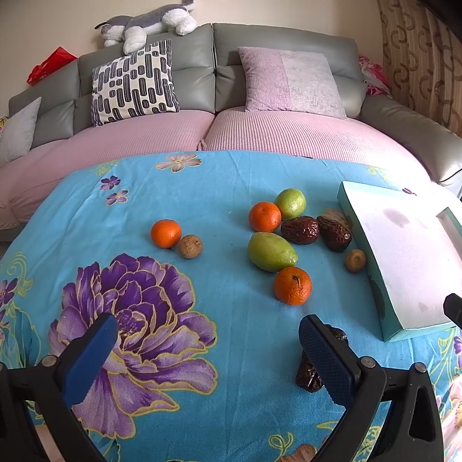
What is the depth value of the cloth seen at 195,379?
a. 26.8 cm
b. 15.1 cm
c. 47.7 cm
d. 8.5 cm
b
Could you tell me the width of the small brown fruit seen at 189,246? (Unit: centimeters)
2.6 cm
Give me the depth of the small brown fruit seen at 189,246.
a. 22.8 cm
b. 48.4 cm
a
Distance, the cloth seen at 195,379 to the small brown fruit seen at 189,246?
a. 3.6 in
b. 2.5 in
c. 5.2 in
c
